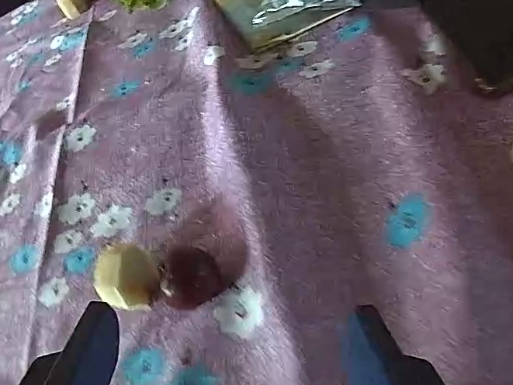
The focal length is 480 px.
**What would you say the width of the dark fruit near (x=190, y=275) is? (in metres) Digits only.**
0.027

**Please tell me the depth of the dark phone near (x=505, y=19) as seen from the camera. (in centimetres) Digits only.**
21.8

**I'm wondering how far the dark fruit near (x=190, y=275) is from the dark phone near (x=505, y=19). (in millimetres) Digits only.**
213

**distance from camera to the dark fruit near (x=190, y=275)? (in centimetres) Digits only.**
20.3

